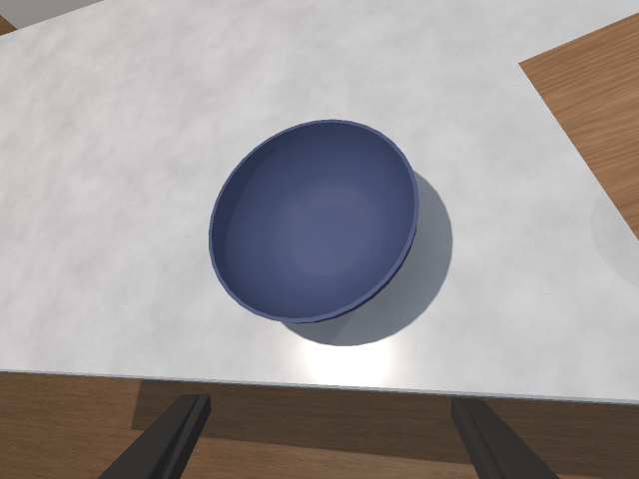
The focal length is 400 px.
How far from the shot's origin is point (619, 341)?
0.834ft

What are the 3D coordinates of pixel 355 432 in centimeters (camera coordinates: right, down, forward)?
(9.3, 49.4, 103.2)

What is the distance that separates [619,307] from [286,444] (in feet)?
3.282

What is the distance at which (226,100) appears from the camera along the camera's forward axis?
1.525 feet

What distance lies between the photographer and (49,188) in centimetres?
51.2

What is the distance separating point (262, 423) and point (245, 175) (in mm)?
962

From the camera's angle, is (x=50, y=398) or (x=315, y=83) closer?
(x=315, y=83)

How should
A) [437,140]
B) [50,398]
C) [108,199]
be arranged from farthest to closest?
[50,398]
[108,199]
[437,140]

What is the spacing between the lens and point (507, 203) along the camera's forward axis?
31.1 cm

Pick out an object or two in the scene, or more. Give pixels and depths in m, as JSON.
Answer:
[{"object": "bowl", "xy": [314, 222], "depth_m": 0.358}]

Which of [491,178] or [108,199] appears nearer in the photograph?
[491,178]

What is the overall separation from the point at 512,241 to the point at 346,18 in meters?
0.312

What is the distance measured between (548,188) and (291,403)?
3.217 ft

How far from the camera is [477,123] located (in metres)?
0.346

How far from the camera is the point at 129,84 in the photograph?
0.542 metres

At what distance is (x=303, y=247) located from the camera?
0.352 metres

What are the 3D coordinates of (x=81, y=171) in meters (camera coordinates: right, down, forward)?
(-0.297, -0.085, 0.504)

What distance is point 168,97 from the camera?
1.649 ft
